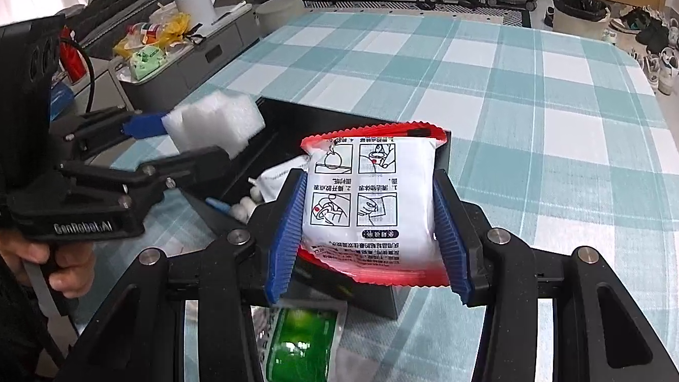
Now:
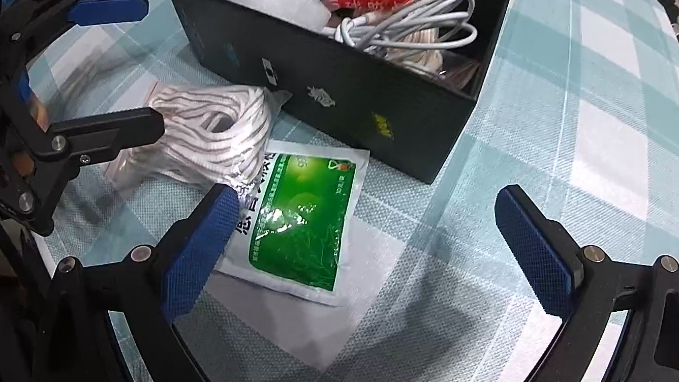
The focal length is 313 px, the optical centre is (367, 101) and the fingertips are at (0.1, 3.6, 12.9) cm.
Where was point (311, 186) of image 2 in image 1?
[305, 329]
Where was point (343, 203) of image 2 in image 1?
[329, 340]
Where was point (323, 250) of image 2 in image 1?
[317, 372]
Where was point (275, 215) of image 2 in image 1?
[281, 350]
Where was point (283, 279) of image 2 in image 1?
out of view
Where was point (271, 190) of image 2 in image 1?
[277, 334]
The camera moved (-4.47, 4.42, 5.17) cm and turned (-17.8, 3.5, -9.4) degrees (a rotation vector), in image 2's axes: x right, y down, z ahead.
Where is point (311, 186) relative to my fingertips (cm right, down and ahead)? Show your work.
Same point in image 1: (305, 329)
Lens distortion: too large to triangulate
Depth by eye ≈ 14.4 cm
Right of the camera ≈ -2.7 cm
Down from the camera ≈ 4.1 cm
Offset = (right, down, depth) - fingertips = (-2.7, 4.1, 14.4) - (0.1, 3.6, 12.9) = (-2.8, 0.5, 1.5) cm
Is that point where the fingertips would close? maybe
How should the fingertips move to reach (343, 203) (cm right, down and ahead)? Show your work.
Same point in image 1: (329, 340)
Lens distortion: too large to triangulate
Depth by eye ≈ 14.2 cm
Right of the camera ≈ -1.1 cm
Down from the camera ≈ 4.8 cm
Offset = (right, down, depth) - fingertips = (-1.1, 4.8, 14.2) - (0.1, 3.6, 12.9) = (-1.2, 1.2, 1.3) cm
Is that point where the fingertips would close? maybe
